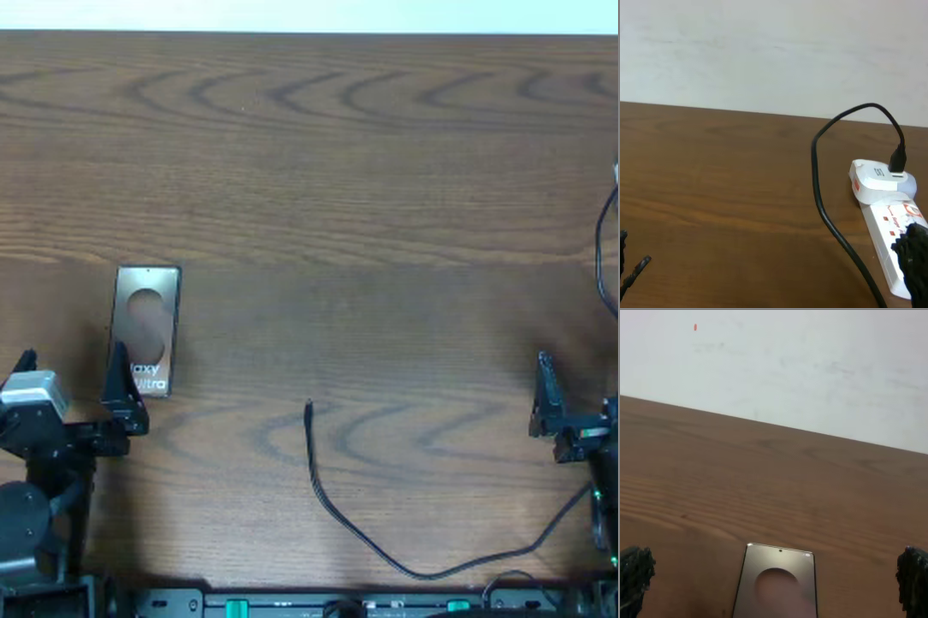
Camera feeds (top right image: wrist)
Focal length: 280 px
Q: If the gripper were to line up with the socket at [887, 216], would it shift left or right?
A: right
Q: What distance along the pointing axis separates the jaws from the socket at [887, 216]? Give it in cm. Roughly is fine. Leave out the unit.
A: 19
